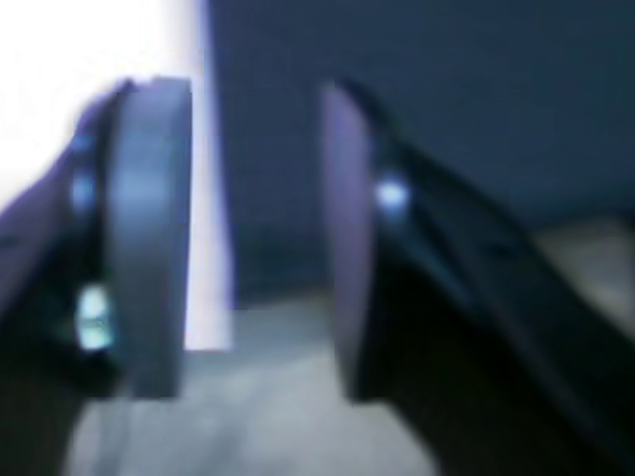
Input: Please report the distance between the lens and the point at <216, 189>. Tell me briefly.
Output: Approximately 7.8 inches.
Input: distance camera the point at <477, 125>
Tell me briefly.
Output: It's roughly 8.5 inches from the lens.
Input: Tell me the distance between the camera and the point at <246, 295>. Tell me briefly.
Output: Somewhere near 8.0 inches.
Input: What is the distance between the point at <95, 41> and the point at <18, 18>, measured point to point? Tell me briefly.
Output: Roughly 0.8 inches.
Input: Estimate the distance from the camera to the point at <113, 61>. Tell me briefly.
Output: 7.2 inches or so.
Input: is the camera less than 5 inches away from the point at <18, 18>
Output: no
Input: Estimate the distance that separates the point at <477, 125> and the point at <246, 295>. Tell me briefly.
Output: Just about 3.2 inches.
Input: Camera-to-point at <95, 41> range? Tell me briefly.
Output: The camera is 7.2 inches from the point at <95, 41>.
